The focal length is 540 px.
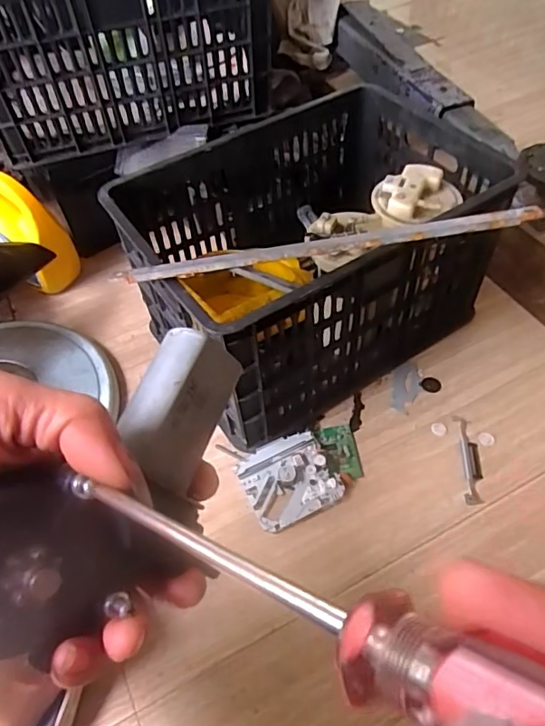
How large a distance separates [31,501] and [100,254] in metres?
0.963

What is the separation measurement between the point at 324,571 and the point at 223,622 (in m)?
0.138

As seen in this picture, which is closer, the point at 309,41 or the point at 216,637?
the point at 216,637

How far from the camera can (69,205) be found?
1.103 meters

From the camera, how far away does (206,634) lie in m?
0.640

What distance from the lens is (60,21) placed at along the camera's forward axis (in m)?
0.731

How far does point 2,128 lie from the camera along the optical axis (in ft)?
2.750

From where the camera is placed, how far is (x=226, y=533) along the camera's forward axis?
0.721 meters

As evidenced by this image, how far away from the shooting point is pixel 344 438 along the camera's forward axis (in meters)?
0.789

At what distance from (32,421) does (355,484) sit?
628 mm

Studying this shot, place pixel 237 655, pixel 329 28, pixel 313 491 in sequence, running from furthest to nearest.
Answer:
pixel 329 28 > pixel 313 491 > pixel 237 655

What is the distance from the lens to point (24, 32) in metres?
0.733

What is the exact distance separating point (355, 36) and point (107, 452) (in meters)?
1.620

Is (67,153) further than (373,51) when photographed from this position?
No

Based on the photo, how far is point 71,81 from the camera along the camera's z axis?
81.1 centimetres

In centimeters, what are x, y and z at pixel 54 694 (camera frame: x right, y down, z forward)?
(-22.1, 33.6, 54.8)

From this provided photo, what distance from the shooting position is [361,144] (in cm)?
95.8

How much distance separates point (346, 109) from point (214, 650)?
81.8 centimetres

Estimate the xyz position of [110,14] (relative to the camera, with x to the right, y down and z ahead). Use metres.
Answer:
(-0.223, -0.479, 0.745)

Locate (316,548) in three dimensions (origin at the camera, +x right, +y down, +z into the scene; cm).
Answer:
(5.6, 23.8, 69.6)

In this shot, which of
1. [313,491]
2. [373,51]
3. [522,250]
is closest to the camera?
[313,491]

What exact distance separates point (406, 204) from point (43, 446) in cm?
62.2

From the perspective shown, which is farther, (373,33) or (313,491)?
(373,33)
